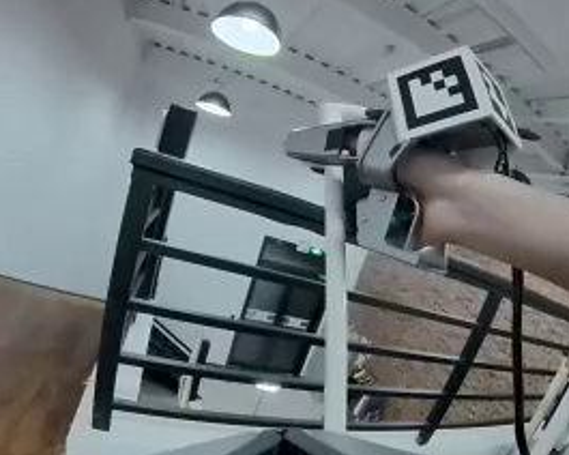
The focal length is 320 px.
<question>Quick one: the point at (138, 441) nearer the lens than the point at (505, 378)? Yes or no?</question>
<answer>yes</answer>
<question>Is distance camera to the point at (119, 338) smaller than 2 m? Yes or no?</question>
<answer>yes</answer>
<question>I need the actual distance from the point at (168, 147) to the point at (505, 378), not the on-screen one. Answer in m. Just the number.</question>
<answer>4.64</answer>
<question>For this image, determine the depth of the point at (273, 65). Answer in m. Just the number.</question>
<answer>4.30</answer>
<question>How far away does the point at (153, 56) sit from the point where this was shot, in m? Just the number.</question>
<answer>5.12</answer>
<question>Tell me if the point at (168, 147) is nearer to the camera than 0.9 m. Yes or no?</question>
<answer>no</answer>
